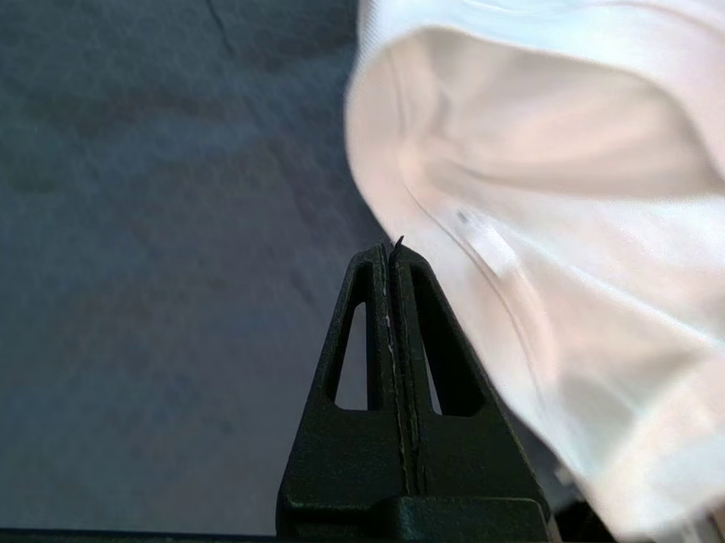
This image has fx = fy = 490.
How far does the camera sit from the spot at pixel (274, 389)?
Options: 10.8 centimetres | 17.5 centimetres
17.5 centimetres
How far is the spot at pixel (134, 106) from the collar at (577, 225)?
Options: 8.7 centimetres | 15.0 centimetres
15.0 centimetres
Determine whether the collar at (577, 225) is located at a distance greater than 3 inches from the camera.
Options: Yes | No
Yes
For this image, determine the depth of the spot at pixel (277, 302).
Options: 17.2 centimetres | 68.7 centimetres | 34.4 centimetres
17.2 centimetres
